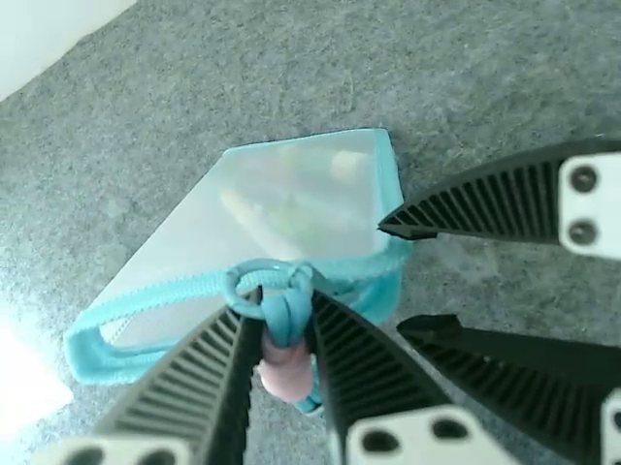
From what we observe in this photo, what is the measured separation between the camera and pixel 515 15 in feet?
0.949

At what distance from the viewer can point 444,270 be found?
0.889 ft

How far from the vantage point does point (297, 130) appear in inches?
12.55

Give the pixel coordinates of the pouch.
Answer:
(292, 189)

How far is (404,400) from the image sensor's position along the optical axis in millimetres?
81

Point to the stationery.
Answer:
(282, 207)

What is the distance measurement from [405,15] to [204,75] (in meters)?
0.160

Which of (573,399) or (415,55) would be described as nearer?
(573,399)

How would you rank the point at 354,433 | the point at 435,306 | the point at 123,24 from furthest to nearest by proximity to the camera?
the point at 123,24
the point at 435,306
the point at 354,433

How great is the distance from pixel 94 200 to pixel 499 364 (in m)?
0.336

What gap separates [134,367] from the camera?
170 mm

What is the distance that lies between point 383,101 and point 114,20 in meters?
0.263

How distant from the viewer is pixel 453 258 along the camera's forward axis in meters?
0.271

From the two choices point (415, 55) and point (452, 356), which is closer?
point (452, 356)

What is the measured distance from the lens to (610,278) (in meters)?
0.245

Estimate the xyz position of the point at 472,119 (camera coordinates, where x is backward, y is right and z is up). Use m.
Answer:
(-0.284, 0.105, 0.076)

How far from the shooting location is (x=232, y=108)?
13.34 inches

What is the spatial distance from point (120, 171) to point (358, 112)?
197mm

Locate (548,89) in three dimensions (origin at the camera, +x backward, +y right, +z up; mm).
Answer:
(-274, 149, 92)
